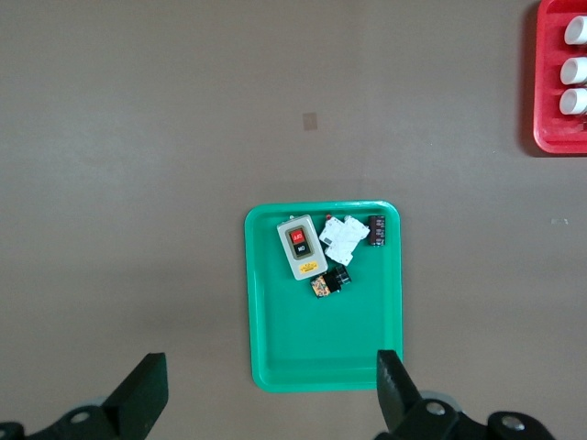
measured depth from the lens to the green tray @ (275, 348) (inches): 25.3
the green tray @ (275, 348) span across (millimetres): 268
